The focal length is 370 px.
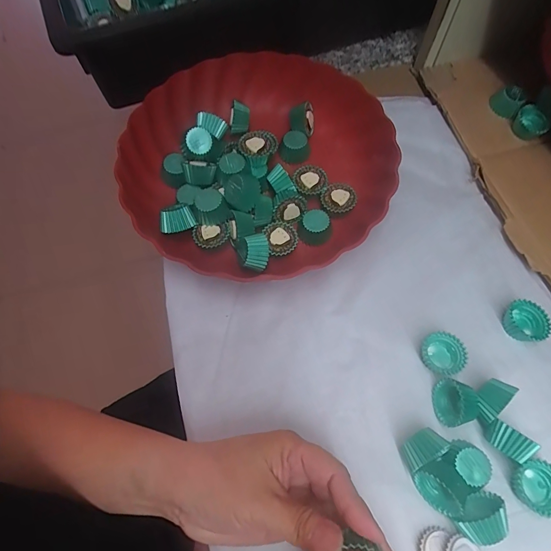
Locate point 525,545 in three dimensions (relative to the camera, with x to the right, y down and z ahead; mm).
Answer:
(165, 178, 245)

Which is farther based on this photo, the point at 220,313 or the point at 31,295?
the point at 31,295

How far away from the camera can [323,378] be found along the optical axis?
0.29 m

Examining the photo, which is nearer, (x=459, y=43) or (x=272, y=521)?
(x=272, y=521)

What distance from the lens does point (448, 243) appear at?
0.34 metres

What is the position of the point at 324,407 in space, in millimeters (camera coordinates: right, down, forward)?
(38, 100, 284)

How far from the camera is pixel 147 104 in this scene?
368mm

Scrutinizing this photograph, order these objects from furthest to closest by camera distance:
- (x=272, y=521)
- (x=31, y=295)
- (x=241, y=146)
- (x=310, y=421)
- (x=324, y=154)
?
1. (x=31, y=295)
2. (x=324, y=154)
3. (x=241, y=146)
4. (x=310, y=421)
5. (x=272, y=521)

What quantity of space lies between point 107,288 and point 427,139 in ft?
1.53

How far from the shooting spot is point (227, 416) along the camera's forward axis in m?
0.28

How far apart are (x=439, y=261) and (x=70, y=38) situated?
0.42m

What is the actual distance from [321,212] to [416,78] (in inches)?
9.05

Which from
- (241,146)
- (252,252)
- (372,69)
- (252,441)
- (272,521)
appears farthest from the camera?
(372,69)

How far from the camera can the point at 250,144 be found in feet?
1.14

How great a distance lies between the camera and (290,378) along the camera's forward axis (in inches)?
11.51

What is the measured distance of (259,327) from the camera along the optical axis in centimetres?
30.8

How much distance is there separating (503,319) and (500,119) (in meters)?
0.21

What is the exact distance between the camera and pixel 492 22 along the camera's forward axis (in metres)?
0.39

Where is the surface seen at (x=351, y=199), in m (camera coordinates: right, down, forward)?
(0.070, -0.069, 0.343)

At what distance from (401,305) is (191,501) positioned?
0.706 feet

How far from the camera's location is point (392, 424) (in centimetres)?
27.8

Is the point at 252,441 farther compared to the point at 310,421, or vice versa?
the point at 310,421

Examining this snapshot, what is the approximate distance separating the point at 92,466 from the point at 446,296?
0.30m
